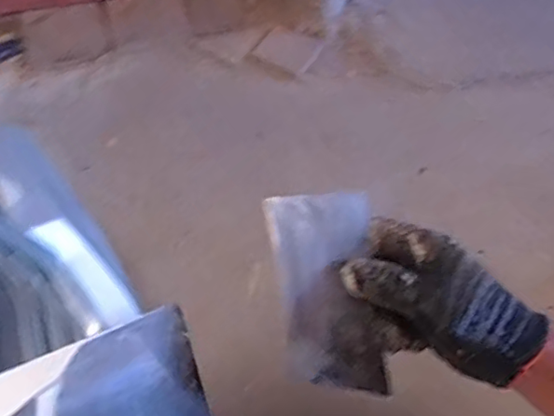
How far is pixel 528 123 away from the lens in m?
2.100

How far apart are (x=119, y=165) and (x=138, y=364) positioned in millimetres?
1653

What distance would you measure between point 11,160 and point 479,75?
166.5cm

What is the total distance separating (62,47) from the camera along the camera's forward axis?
2.075 m

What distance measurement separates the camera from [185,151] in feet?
6.638

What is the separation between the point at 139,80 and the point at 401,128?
3.002 ft

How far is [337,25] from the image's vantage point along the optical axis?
2.220m

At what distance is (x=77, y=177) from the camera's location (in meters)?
1.882

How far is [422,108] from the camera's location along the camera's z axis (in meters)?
2.084

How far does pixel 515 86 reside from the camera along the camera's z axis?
207.2cm

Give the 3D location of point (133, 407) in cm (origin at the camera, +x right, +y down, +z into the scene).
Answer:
(-8.4, 11.7, 34.7)

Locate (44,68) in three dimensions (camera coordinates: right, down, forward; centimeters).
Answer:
(-80.2, -48.1, 203.3)

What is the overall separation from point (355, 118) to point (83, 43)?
3.307 ft

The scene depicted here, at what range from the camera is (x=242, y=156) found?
2096 millimetres

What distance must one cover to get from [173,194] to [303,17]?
0.796 m

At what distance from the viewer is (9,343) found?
2.126ft

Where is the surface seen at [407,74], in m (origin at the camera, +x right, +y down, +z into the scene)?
(0.491, -0.506, 2.228)

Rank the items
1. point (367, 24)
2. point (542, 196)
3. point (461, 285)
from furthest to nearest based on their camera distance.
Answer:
point (367, 24) > point (542, 196) > point (461, 285)

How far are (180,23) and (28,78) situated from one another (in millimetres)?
552

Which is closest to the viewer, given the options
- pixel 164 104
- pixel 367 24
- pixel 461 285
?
pixel 461 285

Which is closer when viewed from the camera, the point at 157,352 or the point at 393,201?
the point at 157,352

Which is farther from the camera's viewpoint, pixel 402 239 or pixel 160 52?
pixel 160 52
